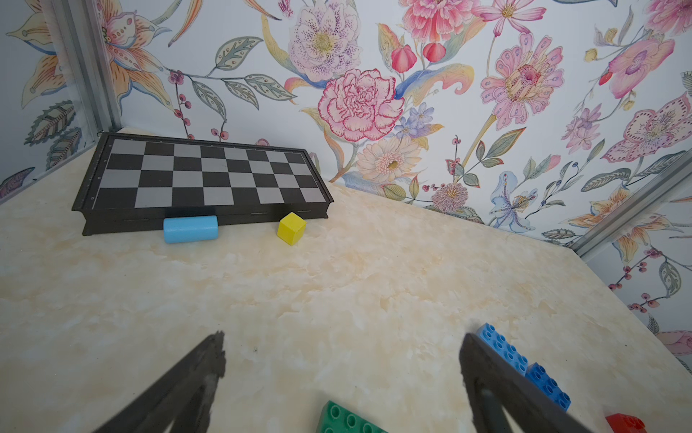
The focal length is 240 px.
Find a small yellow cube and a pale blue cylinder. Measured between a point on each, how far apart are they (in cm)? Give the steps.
Small yellow cube: pixel (291, 228), depth ≈ 34.7 cm
Pale blue cylinder: pixel (190, 228), depth ≈ 29.7 cm
Difference in the image plane ≈ 11.3 cm
Depth difference = 34.7 - 29.7 = 5.0 cm
Straight-line distance = sqrt(difference in the image plane^2 + depth difference^2) = sqrt(11.3^2 + 5.0^2) = 12.4 cm
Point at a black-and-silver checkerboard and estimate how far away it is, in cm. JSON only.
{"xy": [209, 175], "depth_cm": 35.7}
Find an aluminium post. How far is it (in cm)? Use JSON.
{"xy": [89, 63], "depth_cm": 37.9}
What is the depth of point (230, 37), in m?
0.389
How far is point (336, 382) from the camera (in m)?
0.251
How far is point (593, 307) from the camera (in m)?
0.505
